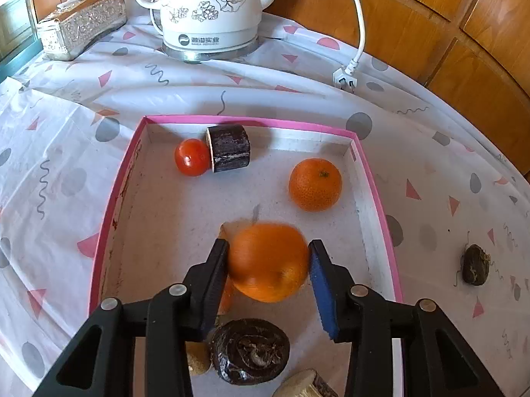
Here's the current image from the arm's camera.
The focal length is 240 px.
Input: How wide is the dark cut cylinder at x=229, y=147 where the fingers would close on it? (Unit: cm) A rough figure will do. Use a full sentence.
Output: To fit around the dark cut cylinder at x=229, y=147, the fingers should spread 3 centimetres.
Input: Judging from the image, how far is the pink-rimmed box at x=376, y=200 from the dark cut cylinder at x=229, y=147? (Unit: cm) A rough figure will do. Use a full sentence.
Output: Taking depth into account, the pink-rimmed box at x=376, y=200 and the dark cut cylinder at x=229, y=147 are 12 centimetres apart.
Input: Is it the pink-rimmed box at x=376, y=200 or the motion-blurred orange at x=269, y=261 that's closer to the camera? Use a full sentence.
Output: Between the pink-rimmed box at x=376, y=200 and the motion-blurred orange at x=269, y=261, the one more in the foreground is the motion-blurred orange.
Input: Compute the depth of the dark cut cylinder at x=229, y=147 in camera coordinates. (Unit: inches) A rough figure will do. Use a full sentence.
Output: Looking through the camera, the dark cut cylinder at x=229, y=147 is about 6 inches away.
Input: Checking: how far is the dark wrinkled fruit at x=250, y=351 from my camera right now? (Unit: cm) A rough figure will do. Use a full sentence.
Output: Measured from the camera, the dark wrinkled fruit at x=250, y=351 is 10 centimetres away.
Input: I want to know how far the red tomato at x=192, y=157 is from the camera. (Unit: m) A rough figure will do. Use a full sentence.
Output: The camera sees the red tomato at x=192, y=157 at a depth of 0.16 metres.
